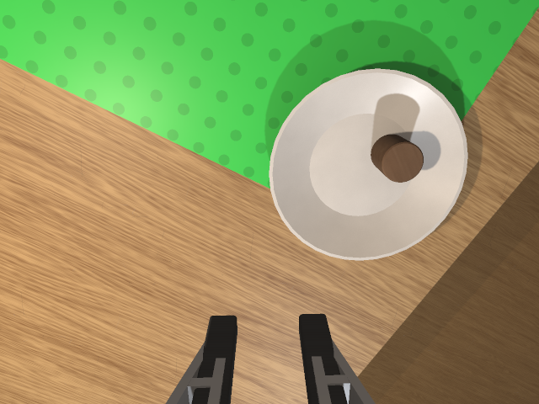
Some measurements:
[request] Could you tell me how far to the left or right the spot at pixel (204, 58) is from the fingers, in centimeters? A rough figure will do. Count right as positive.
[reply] -5
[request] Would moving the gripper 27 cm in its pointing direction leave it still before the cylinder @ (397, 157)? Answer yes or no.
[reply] no
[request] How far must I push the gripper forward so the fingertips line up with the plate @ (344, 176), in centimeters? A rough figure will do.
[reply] 24
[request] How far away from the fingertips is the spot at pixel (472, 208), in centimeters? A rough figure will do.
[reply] 32
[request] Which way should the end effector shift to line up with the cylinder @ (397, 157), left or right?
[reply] right
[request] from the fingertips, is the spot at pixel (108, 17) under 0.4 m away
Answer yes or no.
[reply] yes
